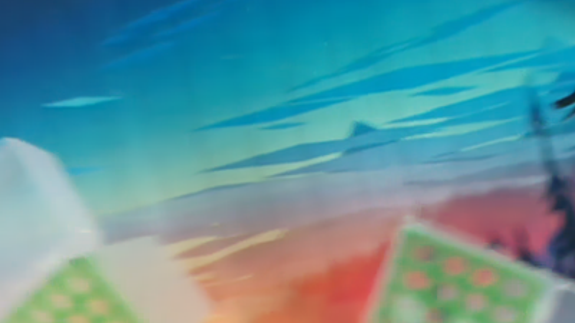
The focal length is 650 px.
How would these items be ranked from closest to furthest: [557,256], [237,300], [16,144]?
[16,144] → [557,256] → [237,300]

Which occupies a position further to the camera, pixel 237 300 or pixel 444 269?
pixel 237 300

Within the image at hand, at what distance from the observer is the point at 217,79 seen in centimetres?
53.6

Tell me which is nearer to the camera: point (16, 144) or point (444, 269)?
point (444, 269)

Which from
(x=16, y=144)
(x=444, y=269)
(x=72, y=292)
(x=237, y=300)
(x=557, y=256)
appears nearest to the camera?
(x=444, y=269)

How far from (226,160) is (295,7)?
13.4cm

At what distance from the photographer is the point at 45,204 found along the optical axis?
55.3 cm

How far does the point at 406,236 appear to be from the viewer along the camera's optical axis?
1.269 ft

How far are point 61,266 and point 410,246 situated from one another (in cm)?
22.0

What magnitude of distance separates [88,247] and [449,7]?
319mm

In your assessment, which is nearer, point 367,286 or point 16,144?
point 16,144

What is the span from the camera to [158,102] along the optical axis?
545 millimetres

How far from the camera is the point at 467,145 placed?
0.505m

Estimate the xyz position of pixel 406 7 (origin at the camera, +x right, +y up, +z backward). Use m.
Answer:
(0.093, 0.120, -0.510)

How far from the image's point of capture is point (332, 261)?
0.526 meters

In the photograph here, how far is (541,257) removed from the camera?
49.8 cm

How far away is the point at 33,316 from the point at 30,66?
0.758 feet

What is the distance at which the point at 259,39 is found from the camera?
0.530 m

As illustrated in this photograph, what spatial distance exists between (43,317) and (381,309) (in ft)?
0.704

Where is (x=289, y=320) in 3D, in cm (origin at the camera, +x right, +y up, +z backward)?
(0.2, -13.2, -53.3)

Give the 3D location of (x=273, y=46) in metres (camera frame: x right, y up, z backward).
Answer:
(-0.011, 0.092, -0.528)

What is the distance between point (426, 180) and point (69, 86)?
0.304 metres

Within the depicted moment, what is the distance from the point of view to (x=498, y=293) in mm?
375
